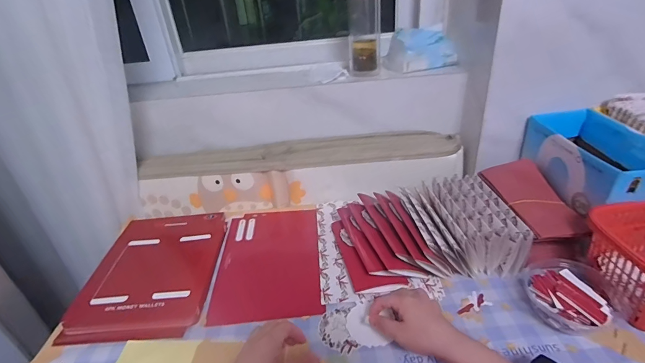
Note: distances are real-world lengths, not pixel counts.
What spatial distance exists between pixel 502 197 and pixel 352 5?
46.3 centimetres

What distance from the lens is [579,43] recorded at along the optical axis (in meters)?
0.58

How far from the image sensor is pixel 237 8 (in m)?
1.02

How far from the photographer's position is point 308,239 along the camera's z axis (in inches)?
28.20

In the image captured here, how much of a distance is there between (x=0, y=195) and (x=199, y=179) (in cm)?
38.5

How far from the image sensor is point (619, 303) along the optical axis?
44.5cm

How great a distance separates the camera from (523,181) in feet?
1.98

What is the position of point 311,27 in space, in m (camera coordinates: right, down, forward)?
(-0.030, -0.410, 0.924)

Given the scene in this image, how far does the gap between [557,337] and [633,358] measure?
78 mm

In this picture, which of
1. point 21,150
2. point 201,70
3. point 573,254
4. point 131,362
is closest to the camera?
point 131,362

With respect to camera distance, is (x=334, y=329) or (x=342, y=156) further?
(x=342, y=156)

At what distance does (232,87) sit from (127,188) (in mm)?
328

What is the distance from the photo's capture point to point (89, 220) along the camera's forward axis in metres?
0.70

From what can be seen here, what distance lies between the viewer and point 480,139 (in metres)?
0.69

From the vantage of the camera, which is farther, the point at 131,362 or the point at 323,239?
the point at 323,239

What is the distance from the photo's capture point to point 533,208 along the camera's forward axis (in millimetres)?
540

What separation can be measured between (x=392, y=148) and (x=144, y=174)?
50.6cm

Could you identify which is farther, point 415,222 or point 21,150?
point 21,150

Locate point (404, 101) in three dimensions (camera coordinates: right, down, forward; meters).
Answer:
(0.181, -0.176, 0.769)

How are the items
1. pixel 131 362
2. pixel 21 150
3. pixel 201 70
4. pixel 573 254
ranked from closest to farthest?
1. pixel 131 362
2. pixel 573 254
3. pixel 21 150
4. pixel 201 70

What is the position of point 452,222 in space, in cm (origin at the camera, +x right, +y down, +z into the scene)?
(20.5, 6.5, 54.9)

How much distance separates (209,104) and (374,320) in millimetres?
554

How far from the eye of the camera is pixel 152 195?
725 mm
